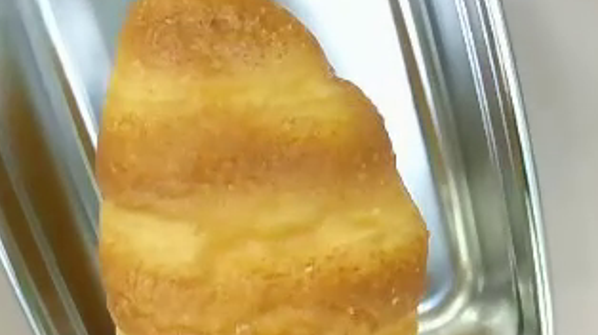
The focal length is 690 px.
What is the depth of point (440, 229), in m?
0.208
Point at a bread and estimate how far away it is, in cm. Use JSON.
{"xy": [263, 235], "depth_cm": 10.3}
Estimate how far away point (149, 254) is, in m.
0.105
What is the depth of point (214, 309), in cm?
10.3
